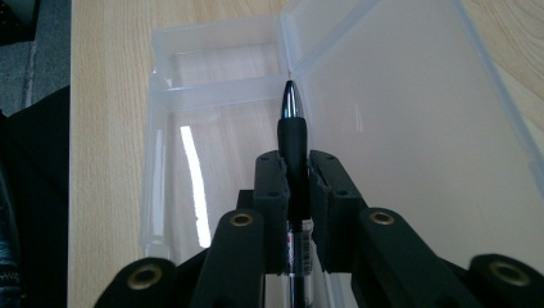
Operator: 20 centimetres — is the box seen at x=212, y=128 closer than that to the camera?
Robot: Yes.
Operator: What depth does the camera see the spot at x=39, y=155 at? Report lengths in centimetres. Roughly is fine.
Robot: The spot at x=39, y=155 sits about 22 centimetres away.
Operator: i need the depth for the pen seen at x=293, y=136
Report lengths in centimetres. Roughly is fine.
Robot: I'd estimate 10 centimetres.
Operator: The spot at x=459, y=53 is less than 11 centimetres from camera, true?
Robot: No.
